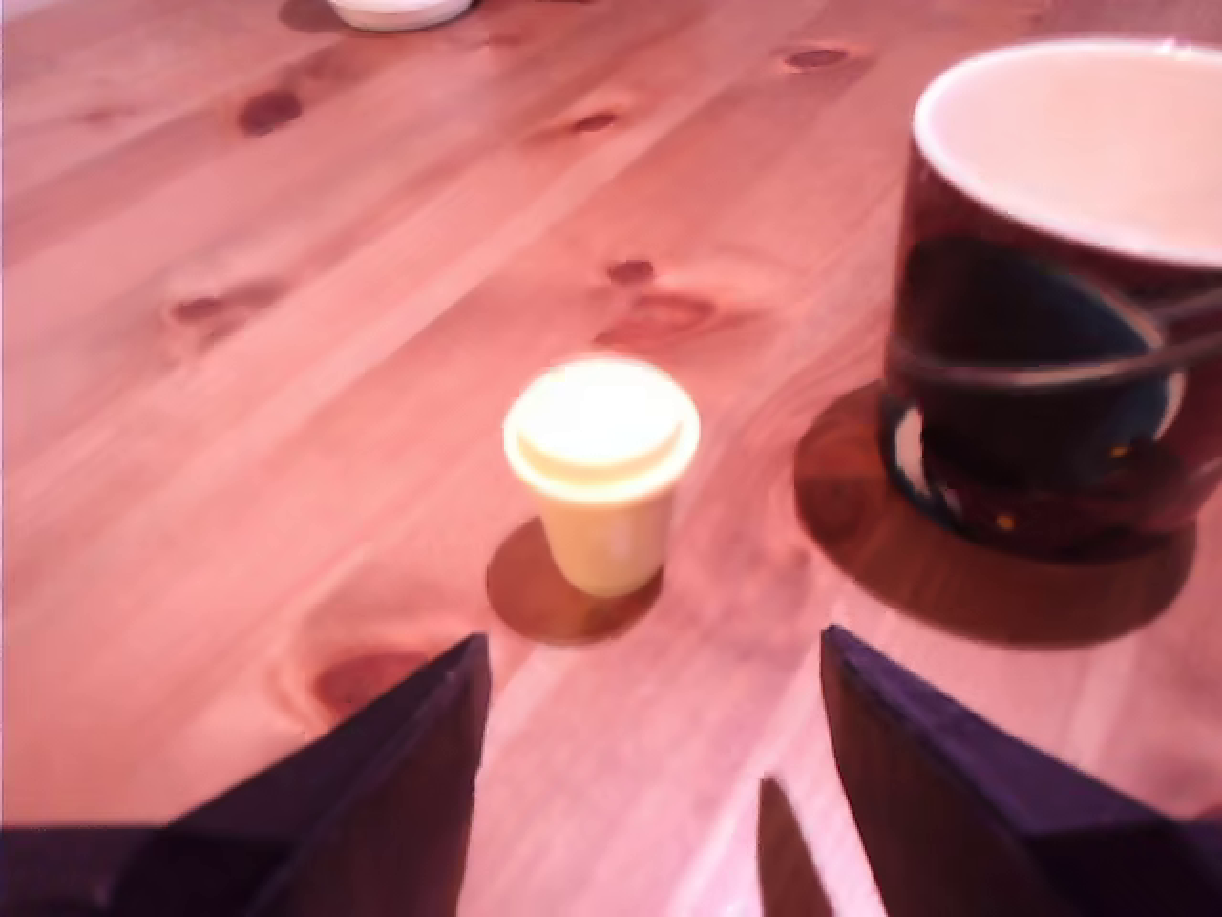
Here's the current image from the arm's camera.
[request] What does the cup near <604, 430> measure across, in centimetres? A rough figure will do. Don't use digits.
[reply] Three centimetres.
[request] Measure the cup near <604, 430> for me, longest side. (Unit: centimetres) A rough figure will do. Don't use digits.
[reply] Five centimetres.
